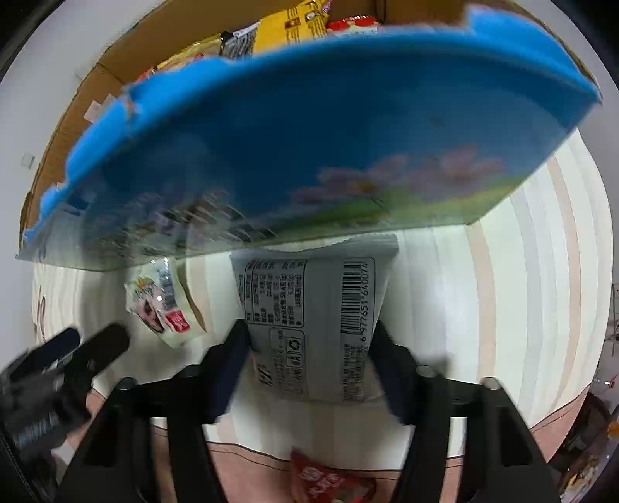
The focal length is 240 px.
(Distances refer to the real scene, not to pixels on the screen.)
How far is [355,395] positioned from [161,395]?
85mm

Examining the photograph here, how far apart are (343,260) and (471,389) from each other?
2.79 inches

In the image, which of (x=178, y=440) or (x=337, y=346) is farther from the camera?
(x=337, y=346)

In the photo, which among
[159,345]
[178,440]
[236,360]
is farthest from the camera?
[159,345]

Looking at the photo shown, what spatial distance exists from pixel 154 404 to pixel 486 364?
15.4 centimetres

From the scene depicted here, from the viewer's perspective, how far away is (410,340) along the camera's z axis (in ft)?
0.345

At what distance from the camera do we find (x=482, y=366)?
9.5cm

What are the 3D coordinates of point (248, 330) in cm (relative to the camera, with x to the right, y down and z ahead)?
(-2.8, 3.1, 10.4)

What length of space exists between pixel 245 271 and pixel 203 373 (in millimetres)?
46

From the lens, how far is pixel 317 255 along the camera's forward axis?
0.094 metres

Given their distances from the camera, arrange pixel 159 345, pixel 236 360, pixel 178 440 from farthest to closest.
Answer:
pixel 159 345 > pixel 236 360 > pixel 178 440

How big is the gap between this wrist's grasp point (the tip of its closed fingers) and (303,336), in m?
0.033

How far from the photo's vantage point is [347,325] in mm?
91

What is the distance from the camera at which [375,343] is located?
0.300 feet

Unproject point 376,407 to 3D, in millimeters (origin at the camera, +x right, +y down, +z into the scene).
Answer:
(34, 75, 104)

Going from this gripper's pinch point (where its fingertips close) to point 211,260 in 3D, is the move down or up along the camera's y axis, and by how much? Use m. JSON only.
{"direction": "up", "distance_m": 0.037}

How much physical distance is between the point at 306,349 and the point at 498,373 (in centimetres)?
11.0

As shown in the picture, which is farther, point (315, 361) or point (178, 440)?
point (315, 361)

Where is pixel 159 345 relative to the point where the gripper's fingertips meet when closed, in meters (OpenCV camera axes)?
(-0.103, 0.020, 0.003)

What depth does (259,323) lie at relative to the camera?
101 mm

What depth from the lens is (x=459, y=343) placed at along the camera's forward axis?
10.0cm

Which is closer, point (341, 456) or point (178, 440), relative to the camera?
point (178, 440)

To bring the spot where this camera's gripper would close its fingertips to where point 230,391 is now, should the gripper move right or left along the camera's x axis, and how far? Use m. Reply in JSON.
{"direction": "left", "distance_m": 0.032}

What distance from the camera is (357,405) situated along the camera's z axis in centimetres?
10.5

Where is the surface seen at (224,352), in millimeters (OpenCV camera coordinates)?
(-34, 36, 86)

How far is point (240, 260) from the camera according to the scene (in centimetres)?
10.3

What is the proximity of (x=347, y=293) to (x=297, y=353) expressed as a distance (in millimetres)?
36
